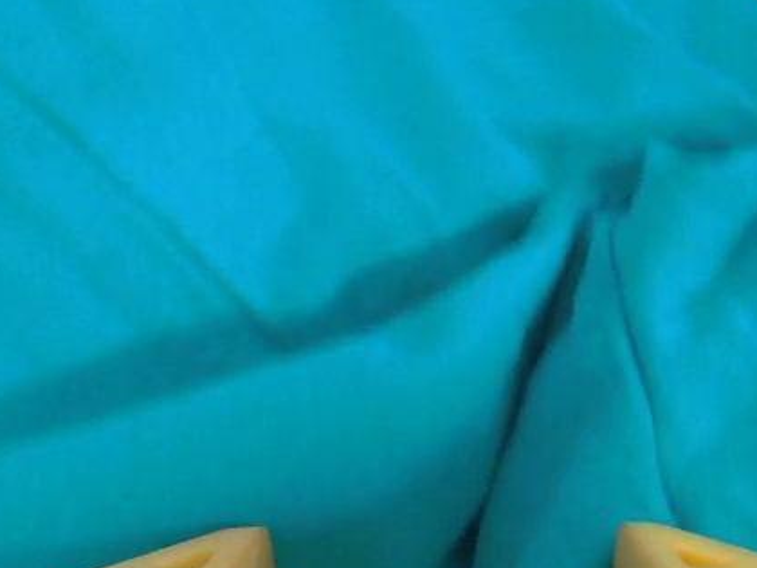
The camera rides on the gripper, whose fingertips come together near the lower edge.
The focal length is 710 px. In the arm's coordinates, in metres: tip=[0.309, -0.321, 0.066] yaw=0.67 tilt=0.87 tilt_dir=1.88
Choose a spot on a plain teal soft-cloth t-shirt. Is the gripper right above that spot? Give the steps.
Plain teal soft-cloth t-shirt: pixel (415, 222)
Where the gripper would land: (405, 566)
Offset right in the picture ≈ 0.002 m
Offset up in the picture ≈ 0.059 m
Picture right, in the arm's axes = (cos(yaw), sin(yaw)) = (cos(0.67), sin(0.67)) = (0.784, 0.621)
Picture up, in the arm's axes = (-sin(yaw), cos(yaw)) = (-0.621, 0.784)
Move = offset right * picture right + offset up * picture up = 0.002 * (0.784, 0.621) + 0.059 * (-0.621, 0.784) = (-0.035, 0.047) m
Target = tip + move = (0.309, -0.321) + (-0.035, 0.047) = (0.274, -0.274) m
Length of the move = sqrt((-0.035)^2 + 0.047^2) = 0.059 m
Lined up (within 0.02 m)? 0.059 >= 0.02, so no
